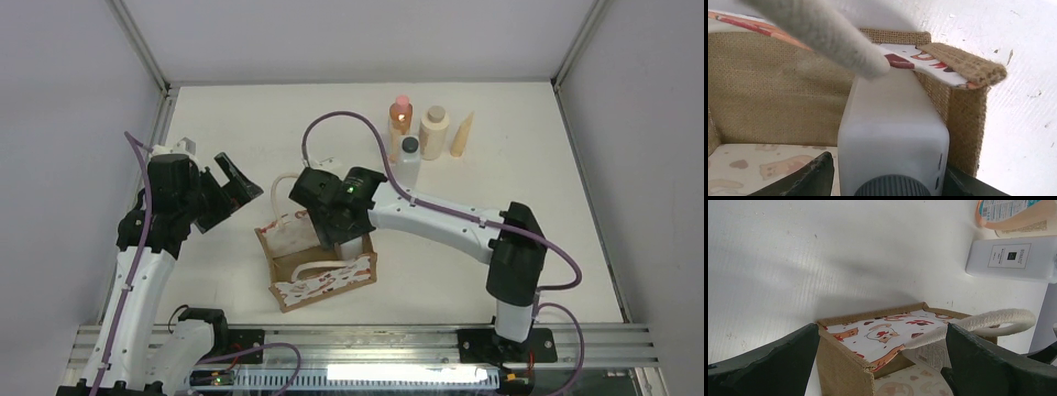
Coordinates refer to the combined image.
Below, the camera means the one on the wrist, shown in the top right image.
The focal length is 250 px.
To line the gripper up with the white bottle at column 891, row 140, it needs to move 5 millimetres right.
